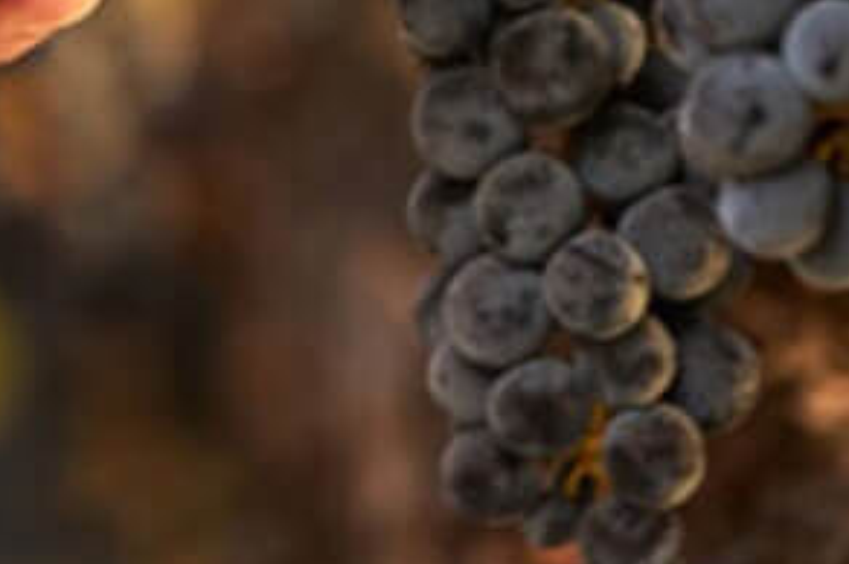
In this image, the depth of the single grape near (742, 117) is roughly forty-four centimetres.
